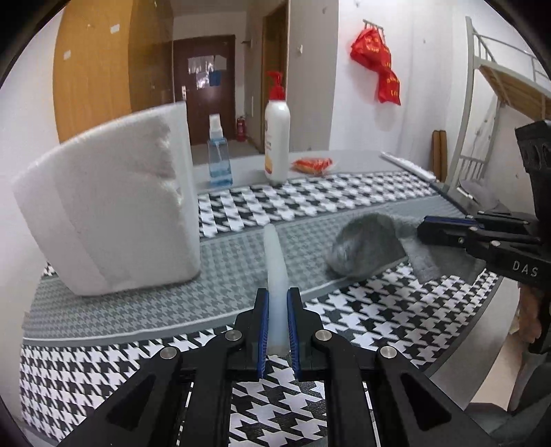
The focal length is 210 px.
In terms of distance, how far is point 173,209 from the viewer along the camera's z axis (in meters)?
0.149

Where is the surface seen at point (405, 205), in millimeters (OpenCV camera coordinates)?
(238, -64, 339)

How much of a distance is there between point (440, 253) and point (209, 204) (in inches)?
12.11

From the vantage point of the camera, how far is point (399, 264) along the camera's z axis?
224 mm

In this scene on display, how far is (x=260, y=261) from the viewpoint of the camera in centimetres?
22.7

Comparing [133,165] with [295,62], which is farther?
[295,62]

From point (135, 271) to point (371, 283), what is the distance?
0.240 m

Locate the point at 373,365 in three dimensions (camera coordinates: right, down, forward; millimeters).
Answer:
(37, 48, 64)

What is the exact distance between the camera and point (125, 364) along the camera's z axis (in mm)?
124

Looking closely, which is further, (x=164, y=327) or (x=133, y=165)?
(x=164, y=327)

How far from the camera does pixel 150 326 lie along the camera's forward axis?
15.8 centimetres

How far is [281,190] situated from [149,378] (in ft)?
1.100

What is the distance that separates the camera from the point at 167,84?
2.027 m

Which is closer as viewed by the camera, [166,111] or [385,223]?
[166,111]

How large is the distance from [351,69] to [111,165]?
153.7 centimetres

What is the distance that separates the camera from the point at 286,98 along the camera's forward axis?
5.703ft

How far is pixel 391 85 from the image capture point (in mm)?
1059
